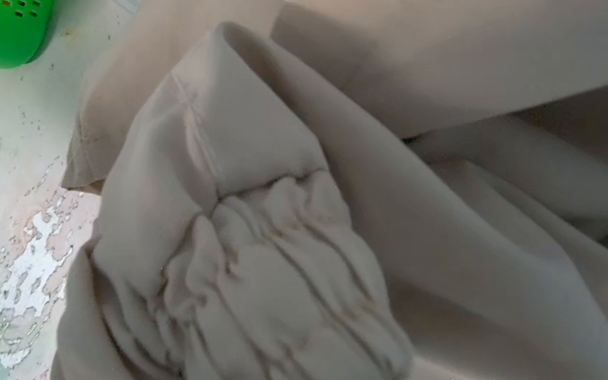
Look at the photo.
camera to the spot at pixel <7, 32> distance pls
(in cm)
Close to 29.7 cm.
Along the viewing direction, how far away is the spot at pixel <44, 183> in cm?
That's 32.6 cm.
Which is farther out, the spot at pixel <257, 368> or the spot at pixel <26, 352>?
The spot at pixel <26, 352>, it's more distant.
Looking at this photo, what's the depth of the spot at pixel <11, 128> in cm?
Roughly 34.8 cm from the viewpoint.
